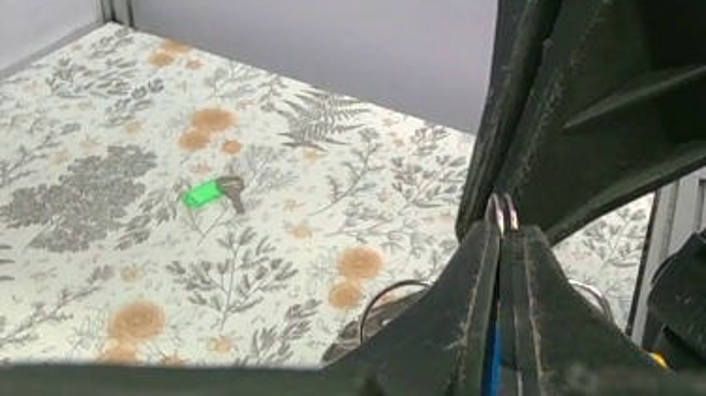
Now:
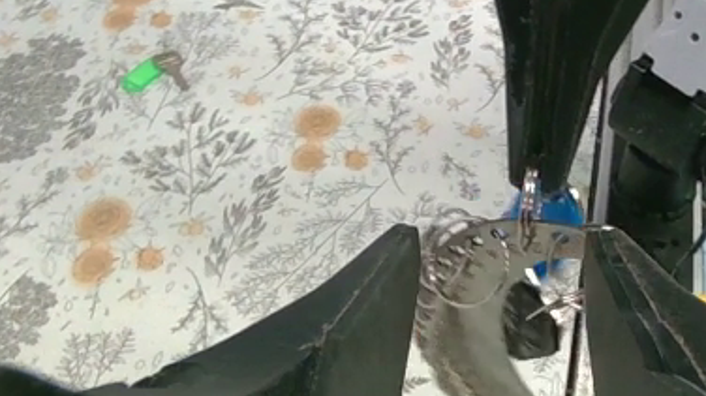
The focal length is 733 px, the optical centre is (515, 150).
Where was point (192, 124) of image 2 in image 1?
[240, 246]
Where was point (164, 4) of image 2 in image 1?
[237, 134]
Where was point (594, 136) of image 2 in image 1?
[626, 320]
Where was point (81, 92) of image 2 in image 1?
[144, 200]
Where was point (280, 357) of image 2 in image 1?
on the gripper
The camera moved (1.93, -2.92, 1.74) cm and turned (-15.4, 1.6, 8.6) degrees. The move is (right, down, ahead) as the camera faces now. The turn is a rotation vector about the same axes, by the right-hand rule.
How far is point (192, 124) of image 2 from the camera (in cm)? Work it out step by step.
In image 1: (240, 246)
Lens distortion: small
Corrected for the turn = (240, 246) rotated by (15.4, -1.6, -8.6) degrees = (221, 91)
Disparity in y = 91 - 124 = -33 px
Pixels from centre = 91 - 150 = -59 px
Depth = (focal length * move down - pixels from centre * move ahead) / disparity = (733 * (-2.92) - (-59) * 1.74) / (-33) = (-2140.36 - (-102.66)) / (-33) = -2037.7 / (-33) = 61.7 cm
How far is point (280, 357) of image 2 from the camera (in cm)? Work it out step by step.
In image 1: it moves with the camera, so can't triangulate
Depth by eye ≈ 8.0 cm
